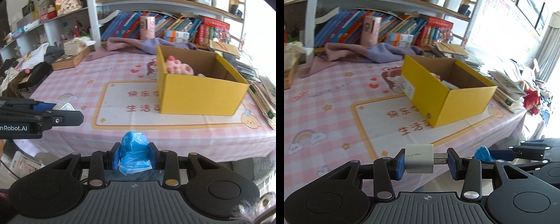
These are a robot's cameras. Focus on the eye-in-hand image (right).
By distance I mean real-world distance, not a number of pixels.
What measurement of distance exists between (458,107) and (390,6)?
2.599 ft

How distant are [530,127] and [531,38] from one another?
194.9 centimetres

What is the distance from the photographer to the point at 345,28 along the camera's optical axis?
1.916 feet

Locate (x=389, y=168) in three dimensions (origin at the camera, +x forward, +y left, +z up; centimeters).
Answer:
(9.4, 2.3, -3.8)

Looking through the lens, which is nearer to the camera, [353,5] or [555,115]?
[353,5]

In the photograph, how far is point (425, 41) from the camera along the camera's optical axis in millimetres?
943

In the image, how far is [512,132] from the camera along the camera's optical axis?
82.1 cm

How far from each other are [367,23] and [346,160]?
61.2cm

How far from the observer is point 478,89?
37.9 cm

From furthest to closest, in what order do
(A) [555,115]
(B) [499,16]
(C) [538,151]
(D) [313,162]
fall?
(A) [555,115] > (B) [499,16] > (D) [313,162] > (C) [538,151]

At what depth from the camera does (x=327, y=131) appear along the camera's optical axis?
0.940 ft

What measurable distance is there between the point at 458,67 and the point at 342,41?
58.5 cm

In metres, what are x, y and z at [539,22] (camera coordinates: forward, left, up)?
(1.776, -2.252, 1.782)

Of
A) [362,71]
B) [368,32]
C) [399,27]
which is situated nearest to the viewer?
[362,71]

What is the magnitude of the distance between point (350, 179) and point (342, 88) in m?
0.430

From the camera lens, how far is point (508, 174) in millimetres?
77

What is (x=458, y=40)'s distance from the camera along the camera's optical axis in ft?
3.233

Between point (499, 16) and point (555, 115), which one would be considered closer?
point (499, 16)

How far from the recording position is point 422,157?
0.390 ft

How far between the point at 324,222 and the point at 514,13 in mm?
2301

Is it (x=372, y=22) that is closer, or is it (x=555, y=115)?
(x=372, y=22)

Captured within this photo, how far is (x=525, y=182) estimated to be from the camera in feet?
0.191

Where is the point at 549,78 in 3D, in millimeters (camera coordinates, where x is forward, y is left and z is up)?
(2507, -3056, 857)
